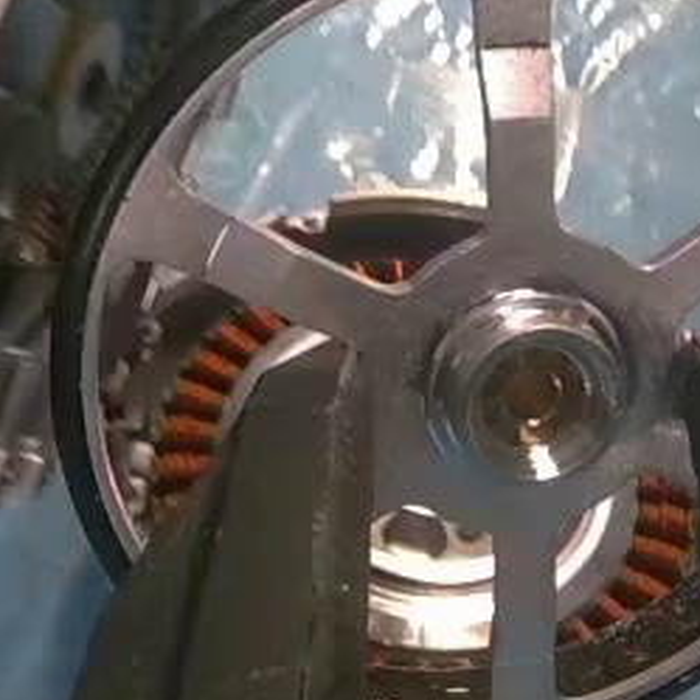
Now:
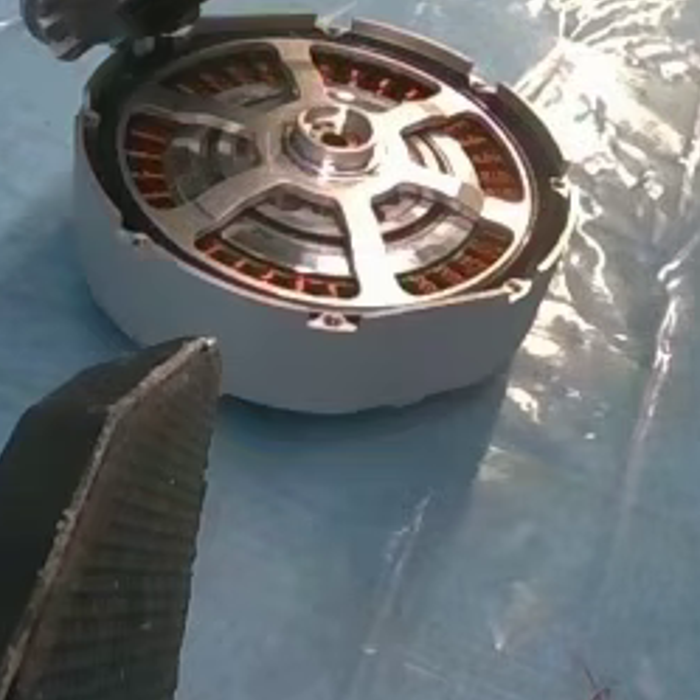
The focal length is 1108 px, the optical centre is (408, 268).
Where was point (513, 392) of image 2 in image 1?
hidden
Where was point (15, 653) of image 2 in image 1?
on the gripper
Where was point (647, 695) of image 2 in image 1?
out of view
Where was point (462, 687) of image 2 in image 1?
out of view
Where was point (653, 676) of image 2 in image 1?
out of view
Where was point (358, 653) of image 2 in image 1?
out of view
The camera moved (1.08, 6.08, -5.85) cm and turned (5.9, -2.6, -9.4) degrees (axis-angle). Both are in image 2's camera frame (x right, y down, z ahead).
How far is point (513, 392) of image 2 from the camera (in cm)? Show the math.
Match in image 1: hidden, so can't triangulate
Depth ~ 21.2 cm
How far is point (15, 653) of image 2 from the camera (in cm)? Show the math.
Match in image 1: it moves with the camera, so can't triangulate
Depth ~ 6.2 cm
